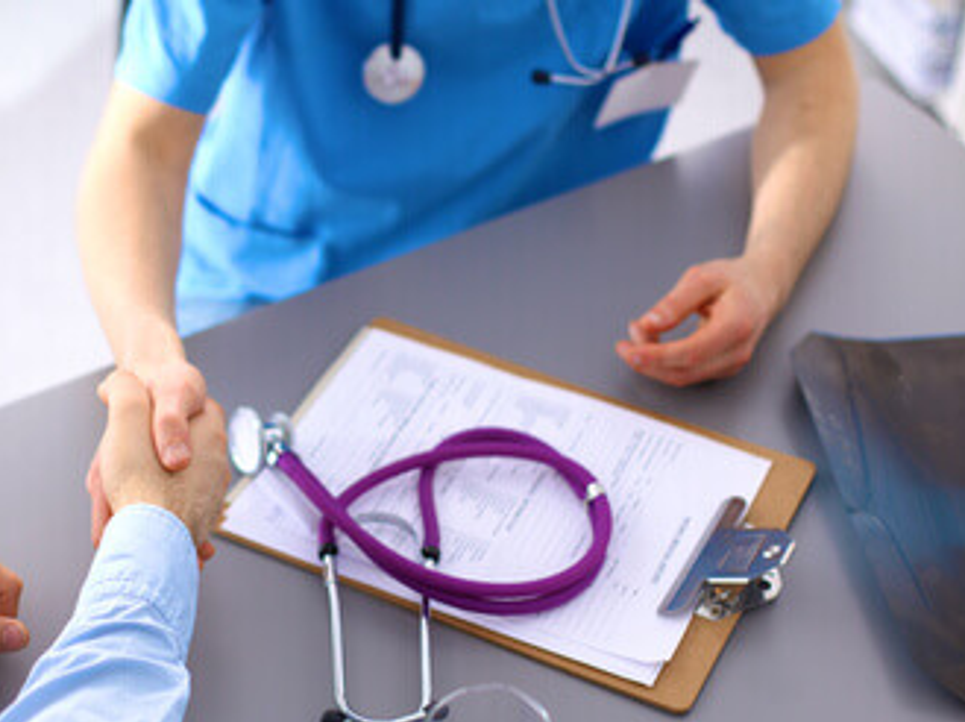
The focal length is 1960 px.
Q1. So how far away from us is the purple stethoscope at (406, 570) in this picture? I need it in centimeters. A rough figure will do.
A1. 122 cm.

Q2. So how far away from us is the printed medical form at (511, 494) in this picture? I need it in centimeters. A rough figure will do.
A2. 130 cm.

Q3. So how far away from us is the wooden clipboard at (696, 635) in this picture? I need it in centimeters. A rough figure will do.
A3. 121 cm.

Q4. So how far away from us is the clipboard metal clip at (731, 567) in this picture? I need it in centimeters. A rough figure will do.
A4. 122 cm.

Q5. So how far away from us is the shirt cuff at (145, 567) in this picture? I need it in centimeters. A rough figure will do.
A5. 115 cm.

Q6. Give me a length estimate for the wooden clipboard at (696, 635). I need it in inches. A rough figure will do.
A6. 12 in.

